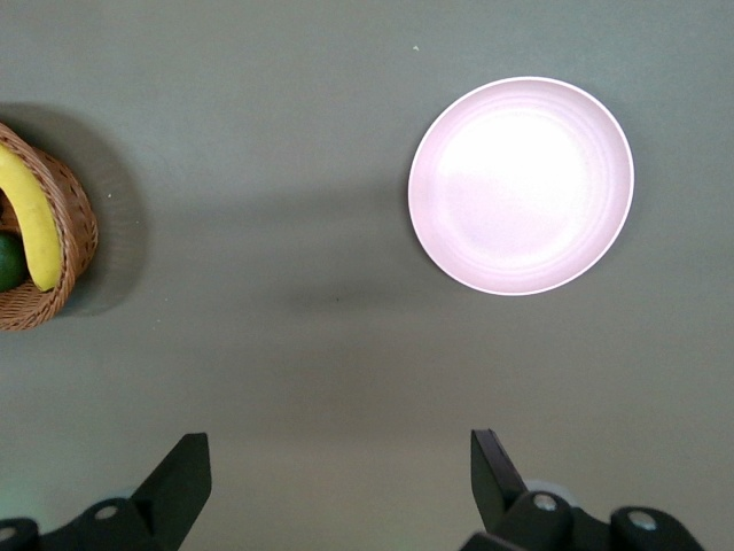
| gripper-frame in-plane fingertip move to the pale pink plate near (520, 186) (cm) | right by 15.5 and up by 11.5 |
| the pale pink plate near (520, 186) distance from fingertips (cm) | 32.9 |
